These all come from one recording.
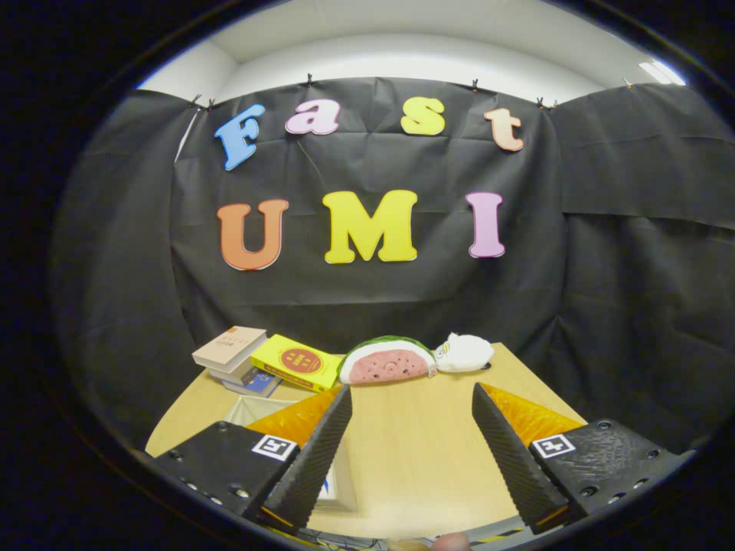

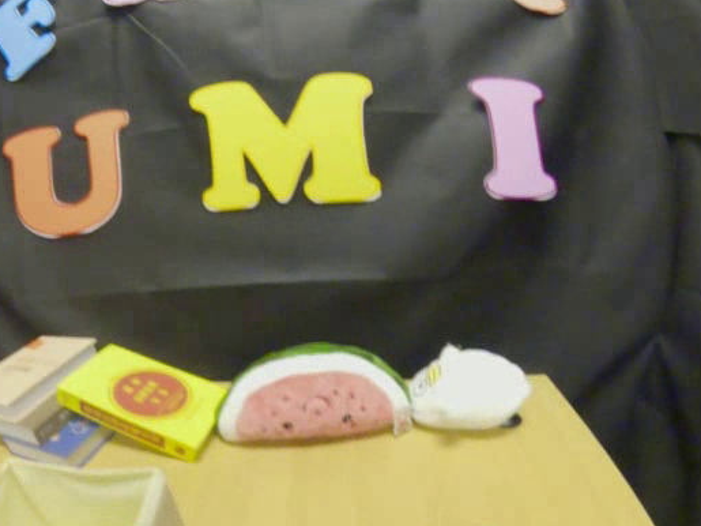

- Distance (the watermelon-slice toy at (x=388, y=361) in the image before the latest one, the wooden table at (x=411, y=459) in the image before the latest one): 34.2 cm
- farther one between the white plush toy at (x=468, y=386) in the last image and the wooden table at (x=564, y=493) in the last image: the white plush toy
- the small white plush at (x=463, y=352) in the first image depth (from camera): 66.4 cm
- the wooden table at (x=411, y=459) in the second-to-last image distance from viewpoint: 35.7 cm
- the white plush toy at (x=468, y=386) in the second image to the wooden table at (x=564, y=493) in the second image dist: 23.4 cm
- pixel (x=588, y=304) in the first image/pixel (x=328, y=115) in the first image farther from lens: pixel (x=328, y=115) in the first image
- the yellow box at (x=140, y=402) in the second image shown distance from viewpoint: 58.9 cm
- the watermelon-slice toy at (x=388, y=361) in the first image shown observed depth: 66.6 cm
